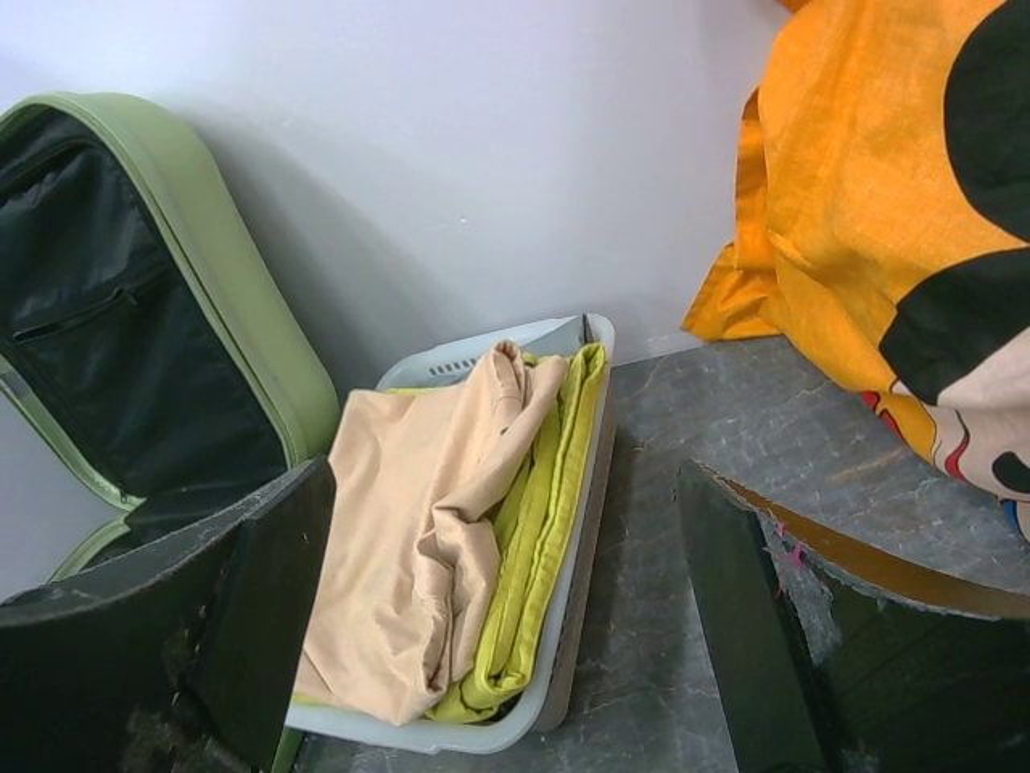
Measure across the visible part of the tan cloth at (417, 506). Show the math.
Physical span ~ 25.8 cm
Endpoints: (353, 708), (456, 386)
Span in the image = sqrt((456 - 353)**2 + (708 - 386)**2) = 338 px
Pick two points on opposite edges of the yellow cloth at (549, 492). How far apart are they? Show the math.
Physical span ~ 26.6 cm
Endpoints: (470, 721), (600, 345)
Span in the image = sqrt((600 - 470)**2 + (721 - 345)**2) = 398 px
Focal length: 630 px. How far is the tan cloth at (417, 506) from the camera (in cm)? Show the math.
Distance = focal length * physical span / span in the image = 630 * 25.8 / 338 = 48.1 cm
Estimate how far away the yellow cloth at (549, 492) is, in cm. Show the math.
Distance = focal length * physical span / span in the image = 630 * 26.6 / 398 = 42.1 cm
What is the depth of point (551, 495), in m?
0.415
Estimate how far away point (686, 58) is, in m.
0.442
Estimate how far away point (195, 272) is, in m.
0.502
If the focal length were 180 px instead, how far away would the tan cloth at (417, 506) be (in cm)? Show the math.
Distance = focal length * physical span / span in the image = 180 * 25.8 / 338 = 13.7 cm
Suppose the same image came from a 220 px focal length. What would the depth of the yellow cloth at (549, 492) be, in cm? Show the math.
Distance = focal length * physical span / span in the image = 220 * 26.6 / 398 = 14.7 cm
